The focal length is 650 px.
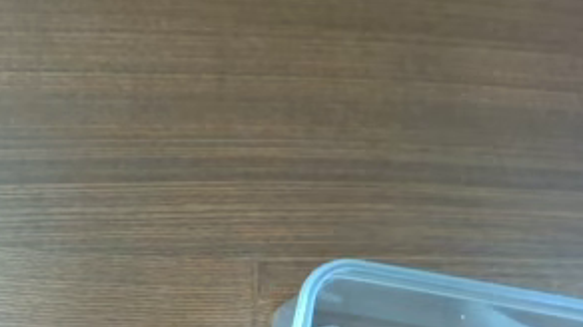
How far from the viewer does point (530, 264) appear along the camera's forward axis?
0.401 m

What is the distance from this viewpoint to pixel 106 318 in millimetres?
332

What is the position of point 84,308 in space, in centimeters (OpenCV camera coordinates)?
(-10.9, 7.7, 33.0)

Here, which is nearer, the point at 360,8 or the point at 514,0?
the point at 360,8

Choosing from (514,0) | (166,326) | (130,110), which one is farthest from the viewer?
(514,0)

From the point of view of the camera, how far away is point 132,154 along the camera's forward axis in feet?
1.185

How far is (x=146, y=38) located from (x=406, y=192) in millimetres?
178

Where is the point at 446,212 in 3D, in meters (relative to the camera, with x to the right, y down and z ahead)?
(0.087, 0.028, 0.397)

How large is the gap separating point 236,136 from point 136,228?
0.080 meters

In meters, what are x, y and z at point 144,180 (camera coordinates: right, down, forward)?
(-0.083, 0.010, 0.358)

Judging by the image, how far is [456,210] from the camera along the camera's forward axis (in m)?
0.399

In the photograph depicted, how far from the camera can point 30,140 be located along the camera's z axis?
1.144 feet

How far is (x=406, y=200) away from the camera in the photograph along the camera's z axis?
393 mm

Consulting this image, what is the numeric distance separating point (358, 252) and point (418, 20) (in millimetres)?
157

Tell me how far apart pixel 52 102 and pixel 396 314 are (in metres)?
0.221

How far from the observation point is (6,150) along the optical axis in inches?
13.54

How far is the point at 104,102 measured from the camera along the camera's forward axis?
0.366m

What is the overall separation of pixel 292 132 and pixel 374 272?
0.457 ft

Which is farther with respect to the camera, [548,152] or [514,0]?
[514,0]

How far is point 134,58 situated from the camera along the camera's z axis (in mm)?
379

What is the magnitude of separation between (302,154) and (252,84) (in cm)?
5.2

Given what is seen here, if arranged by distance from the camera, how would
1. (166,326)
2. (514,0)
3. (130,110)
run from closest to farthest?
(166,326) → (130,110) → (514,0)

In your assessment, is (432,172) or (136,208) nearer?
(136,208)
